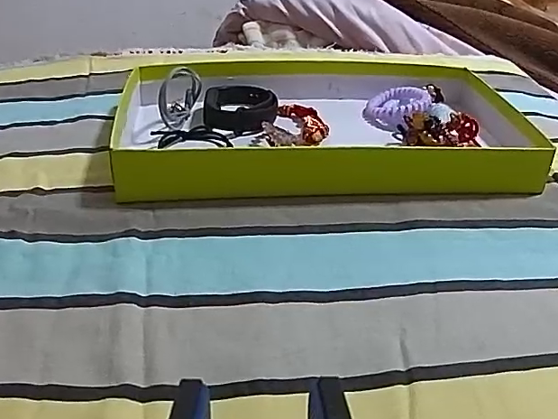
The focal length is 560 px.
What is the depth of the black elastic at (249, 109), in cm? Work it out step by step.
Actual size ≈ 5.1 cm
Edges: (203, 109), (277, 109)
Size in the image = 277 - 203 = 74 px
Distance from the camera = focal length * actual size / size in the image = 560 * 5.1 / 74 = 38.6 cm
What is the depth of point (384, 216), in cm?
31.0
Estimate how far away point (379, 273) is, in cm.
27.1
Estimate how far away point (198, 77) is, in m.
0.39
